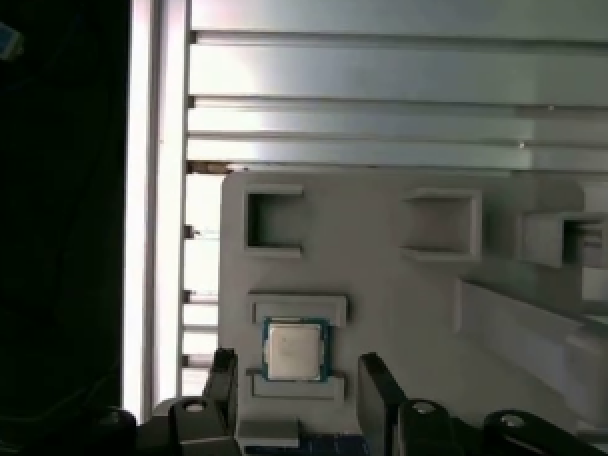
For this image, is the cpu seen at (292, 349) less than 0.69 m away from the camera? Yes
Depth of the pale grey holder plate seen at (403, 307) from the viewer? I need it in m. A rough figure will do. Approx. 0.30 m
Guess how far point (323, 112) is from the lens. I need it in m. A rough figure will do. Approx. 0.30 m
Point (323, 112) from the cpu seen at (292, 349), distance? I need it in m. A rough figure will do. Approx. 0.14 m
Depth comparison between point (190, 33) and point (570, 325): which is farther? Point (190, 33)
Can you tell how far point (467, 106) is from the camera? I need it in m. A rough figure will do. Approx. 0.30 m
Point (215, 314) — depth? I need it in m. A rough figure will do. Approx. 0.30 m
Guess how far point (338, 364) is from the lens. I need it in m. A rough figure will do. Approx. 0.30 m
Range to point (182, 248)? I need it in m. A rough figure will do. Approx. 0.30 m
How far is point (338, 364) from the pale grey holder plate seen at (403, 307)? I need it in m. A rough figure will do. Approx. 0.05 m
